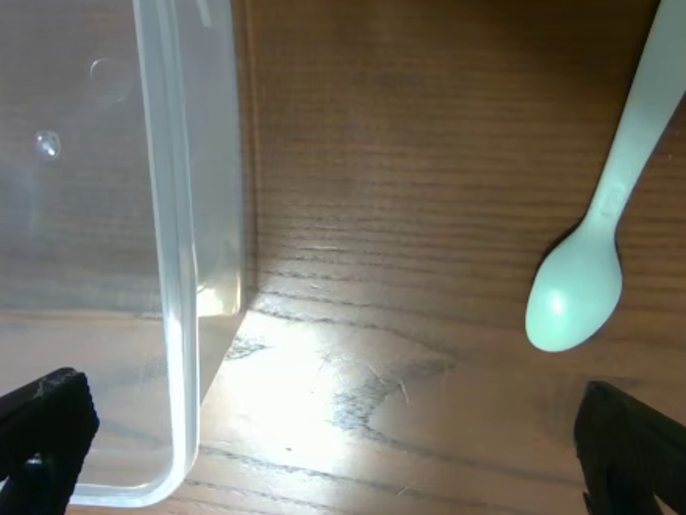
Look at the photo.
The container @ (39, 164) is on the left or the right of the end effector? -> left
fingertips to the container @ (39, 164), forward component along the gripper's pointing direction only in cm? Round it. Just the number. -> 14
